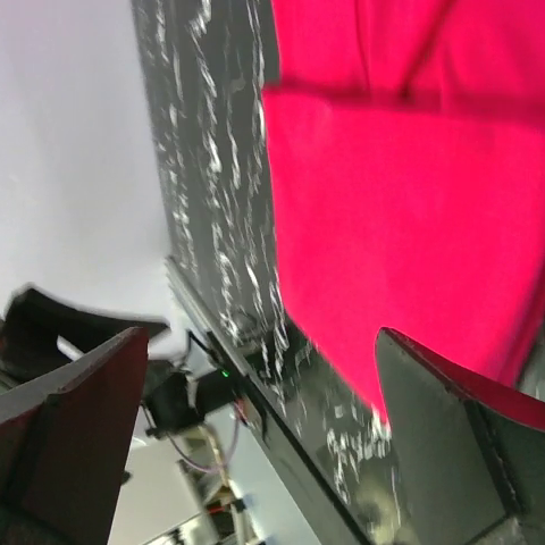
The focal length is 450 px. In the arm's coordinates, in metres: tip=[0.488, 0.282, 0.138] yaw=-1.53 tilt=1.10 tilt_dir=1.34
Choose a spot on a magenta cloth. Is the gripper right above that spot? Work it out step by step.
Magenta cloth: at (444, 131)
Going straight down, the gripper lands at: (503, 244)
Error right in the picture ~ -0.043 m
Error up in the picture ~ 0.038 m
Picture right, in the arm's axes = (cos(yaw), sin(yaw)) = (cos(-1.53), sin(-1.53)) = (0.041, -0.999)
Picture up, in the arm's axes = (-sin(yaw), cos(yaw)) = (0.999, 0.041)
Move = error right * picture right + error up * picture up = -0.043 * (0.041, -0.999) + 0.038 * (0.999, 0.041) = (0.036, 0.045) m
Goal = tip + move = (0.488, 0.282) + (0.036, 0.045) = (0.524, 0.327) m
Distance to move = sqrt(0.036**2 + 0.045**2) = 0.058 m
Lined up (within 0.02 m)? 0.058 >= 0.02, so no
